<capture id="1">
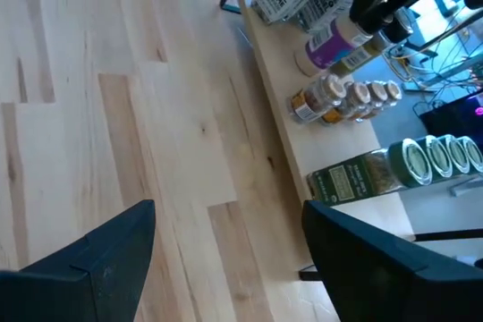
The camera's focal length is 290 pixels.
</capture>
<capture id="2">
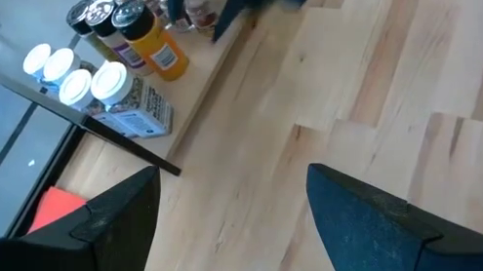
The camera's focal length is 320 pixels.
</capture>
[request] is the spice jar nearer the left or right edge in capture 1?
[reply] right
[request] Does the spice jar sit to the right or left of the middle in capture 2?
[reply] left
